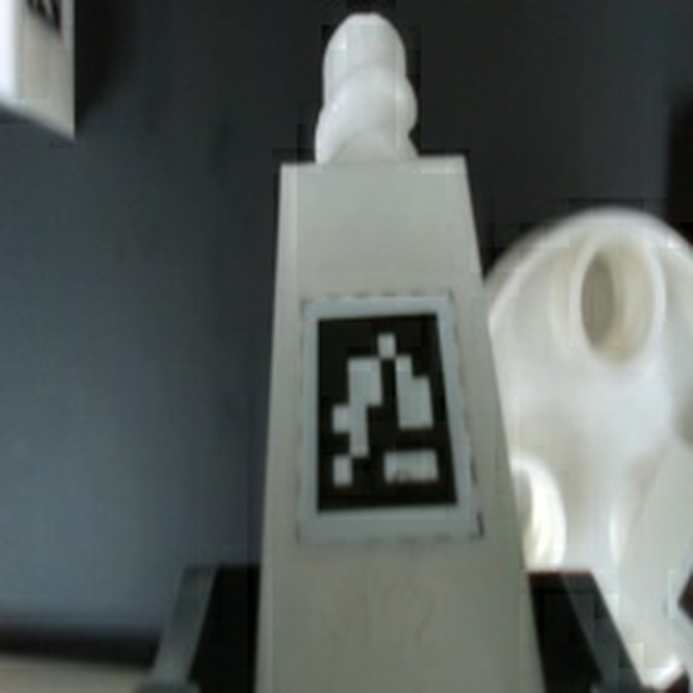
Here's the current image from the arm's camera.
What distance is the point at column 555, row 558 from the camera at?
Roughly 17.5 centimetres.
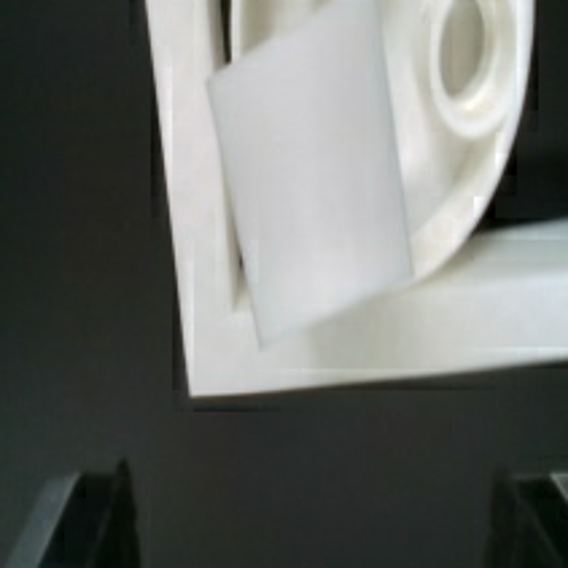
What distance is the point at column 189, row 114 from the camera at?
Roughly 15.0 centimetres.
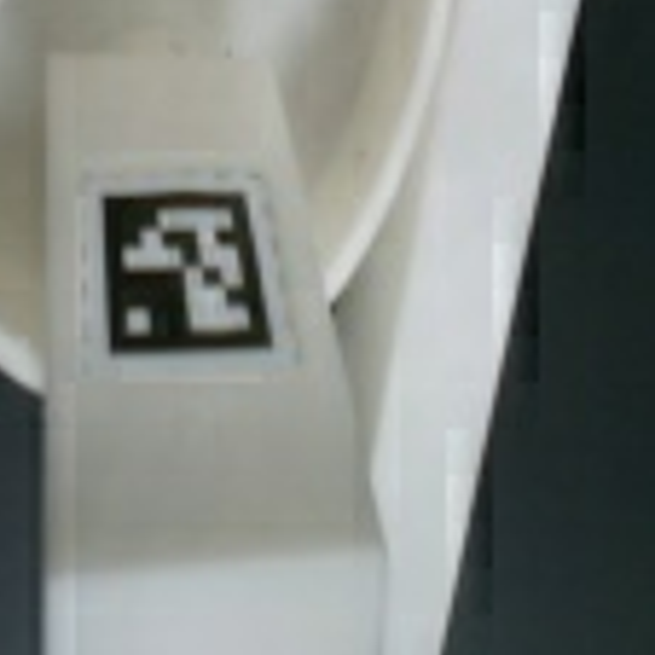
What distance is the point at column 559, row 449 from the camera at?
Roughly 21.6 centimetres.
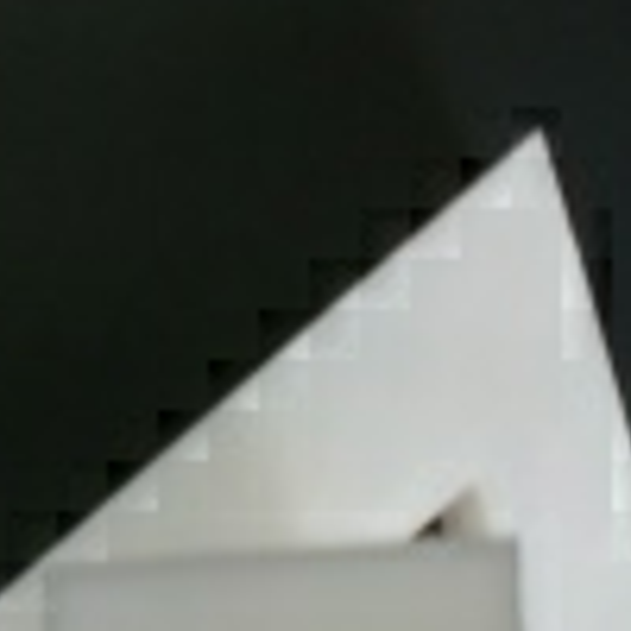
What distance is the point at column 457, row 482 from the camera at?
Roughly 13.5 centimetres.
